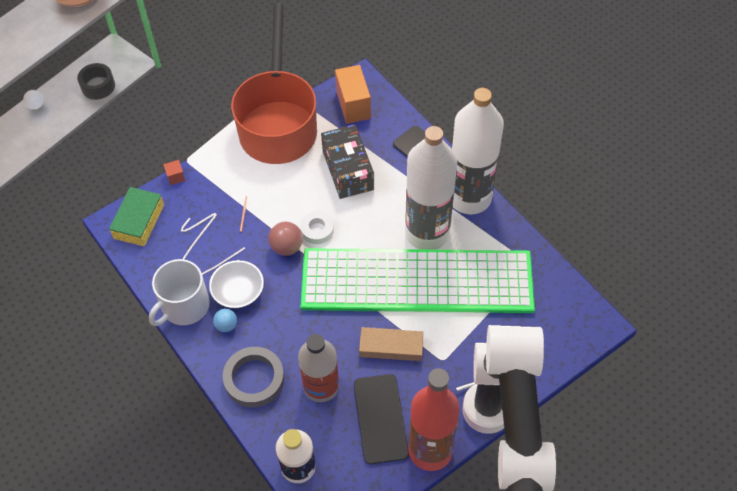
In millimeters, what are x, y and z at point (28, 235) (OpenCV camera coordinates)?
(-939, -29, 2756)

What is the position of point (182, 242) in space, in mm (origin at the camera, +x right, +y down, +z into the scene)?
(-364, -7, 1953)

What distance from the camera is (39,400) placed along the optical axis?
249.7cm

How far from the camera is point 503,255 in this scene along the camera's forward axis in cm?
190.6

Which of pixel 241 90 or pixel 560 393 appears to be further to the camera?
pixel 560 393

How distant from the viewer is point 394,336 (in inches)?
71.26

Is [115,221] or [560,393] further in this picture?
[560,393]

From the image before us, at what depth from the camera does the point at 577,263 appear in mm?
2685

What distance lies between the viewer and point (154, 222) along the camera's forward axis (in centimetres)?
197.0

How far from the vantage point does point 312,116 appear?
78.67 inches

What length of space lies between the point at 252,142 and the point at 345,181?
21.0 centimetres

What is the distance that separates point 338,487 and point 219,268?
474 mm

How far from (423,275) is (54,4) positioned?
1504 mm

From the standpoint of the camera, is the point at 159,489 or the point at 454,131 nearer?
the point at 454,131

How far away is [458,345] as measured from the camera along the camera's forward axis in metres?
1.828

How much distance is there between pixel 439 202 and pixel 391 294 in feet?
0.667

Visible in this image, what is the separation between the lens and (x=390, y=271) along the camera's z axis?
1891mm

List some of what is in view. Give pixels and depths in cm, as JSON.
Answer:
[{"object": "sponge", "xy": [137, 216], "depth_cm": 194.1}, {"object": "phone", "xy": [381, 419], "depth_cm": 174.6}]
